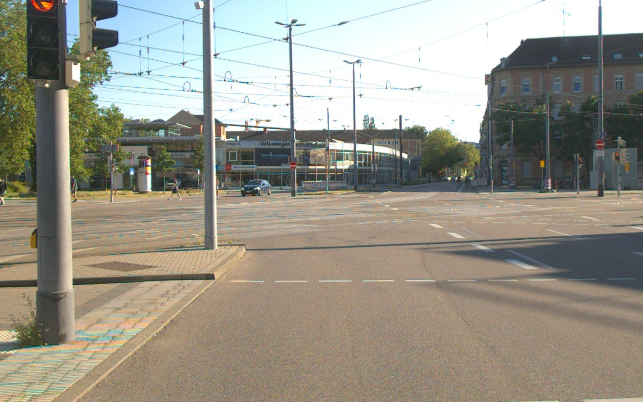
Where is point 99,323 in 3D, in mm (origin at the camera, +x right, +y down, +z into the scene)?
(-2359, 1245, 7104)

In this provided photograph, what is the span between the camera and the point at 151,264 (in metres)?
11.4

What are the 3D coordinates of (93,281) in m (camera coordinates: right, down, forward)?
(-3.37, 1.13, 9.87)

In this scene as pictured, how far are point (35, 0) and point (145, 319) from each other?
131 inches

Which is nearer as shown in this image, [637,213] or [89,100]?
[637,213]

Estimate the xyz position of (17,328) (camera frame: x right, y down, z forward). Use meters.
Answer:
(-3.05, 1.21, 6.73)

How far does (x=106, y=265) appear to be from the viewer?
1124cm

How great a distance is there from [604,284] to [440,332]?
4.64 metres

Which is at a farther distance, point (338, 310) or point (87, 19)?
point (338, 310)

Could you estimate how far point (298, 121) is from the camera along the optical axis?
54734 mm

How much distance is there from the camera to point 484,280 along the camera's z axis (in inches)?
421

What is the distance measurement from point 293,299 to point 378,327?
6.25ft

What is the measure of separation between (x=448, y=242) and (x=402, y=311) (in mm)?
9016

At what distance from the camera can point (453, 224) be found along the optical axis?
22.0 m

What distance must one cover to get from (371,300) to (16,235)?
549 inches

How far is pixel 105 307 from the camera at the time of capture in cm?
805

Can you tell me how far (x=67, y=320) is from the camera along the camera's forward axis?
6.23 metres

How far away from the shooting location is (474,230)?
783 inches

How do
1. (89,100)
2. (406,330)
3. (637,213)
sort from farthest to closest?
(89,100), (637,213), (406,330)

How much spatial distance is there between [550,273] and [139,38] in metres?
19.4

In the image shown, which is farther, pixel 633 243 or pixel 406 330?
pixel 633 243

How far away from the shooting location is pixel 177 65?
935 inches

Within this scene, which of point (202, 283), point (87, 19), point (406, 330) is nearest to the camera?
point (87, 19)
